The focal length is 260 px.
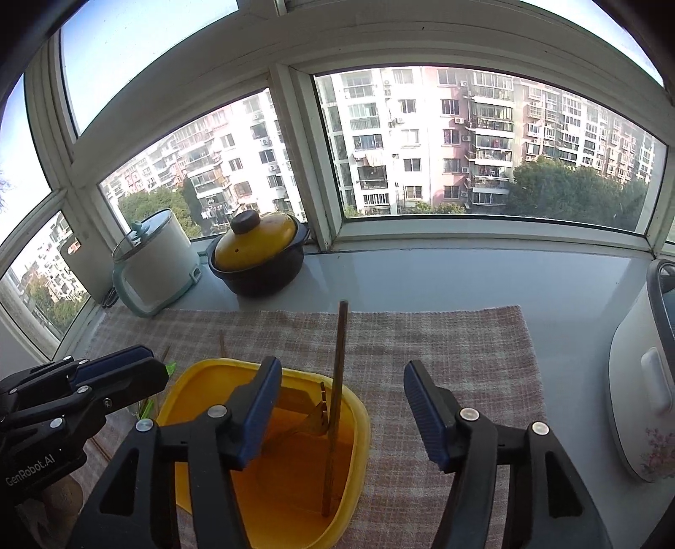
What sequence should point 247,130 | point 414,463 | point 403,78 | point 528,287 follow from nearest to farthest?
point 414,463 < point 403,78 < point 528,287 < point 247,130

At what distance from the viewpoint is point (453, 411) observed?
7.7 cm

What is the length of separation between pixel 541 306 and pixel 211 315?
533 mm

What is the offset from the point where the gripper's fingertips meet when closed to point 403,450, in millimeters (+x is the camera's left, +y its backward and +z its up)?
(-63, -92, -120)

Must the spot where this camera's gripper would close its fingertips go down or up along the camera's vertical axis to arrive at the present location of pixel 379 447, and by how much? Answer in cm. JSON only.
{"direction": "down", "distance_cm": 11.9}

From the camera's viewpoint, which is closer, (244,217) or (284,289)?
(244,217)

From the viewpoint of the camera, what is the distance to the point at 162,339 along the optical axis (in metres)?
0.392

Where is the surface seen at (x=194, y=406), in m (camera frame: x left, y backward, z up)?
(0.113, -0.166, -0.087)

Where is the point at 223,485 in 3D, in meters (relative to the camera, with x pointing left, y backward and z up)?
(0.028, -0.046, -0.047)

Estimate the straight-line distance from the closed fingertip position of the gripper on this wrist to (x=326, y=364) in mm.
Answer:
188

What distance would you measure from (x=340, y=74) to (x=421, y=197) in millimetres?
259

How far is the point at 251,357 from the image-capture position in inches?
13.26

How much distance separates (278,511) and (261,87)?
557 millimetres

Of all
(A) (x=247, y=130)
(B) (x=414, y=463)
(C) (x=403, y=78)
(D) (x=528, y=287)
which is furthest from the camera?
(A) (x=247, y=130)

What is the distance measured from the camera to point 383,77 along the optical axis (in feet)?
0.935

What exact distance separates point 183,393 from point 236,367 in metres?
0.051

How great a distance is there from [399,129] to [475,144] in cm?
13.1

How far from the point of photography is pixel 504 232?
402mm

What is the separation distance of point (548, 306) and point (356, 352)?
0.295m

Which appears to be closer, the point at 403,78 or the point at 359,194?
the point at 403,78

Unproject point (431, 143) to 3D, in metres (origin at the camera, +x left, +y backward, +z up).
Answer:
(-0.150, -0.356, 0.246)

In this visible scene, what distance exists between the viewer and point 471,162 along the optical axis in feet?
1.190

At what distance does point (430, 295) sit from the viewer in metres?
0.360

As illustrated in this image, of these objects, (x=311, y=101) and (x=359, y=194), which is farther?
(x=359, y=194)

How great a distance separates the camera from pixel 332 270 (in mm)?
437

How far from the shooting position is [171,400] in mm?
152

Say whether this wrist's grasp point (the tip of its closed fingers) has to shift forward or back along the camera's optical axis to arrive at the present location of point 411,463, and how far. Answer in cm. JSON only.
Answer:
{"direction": "forward", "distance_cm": 8.0}
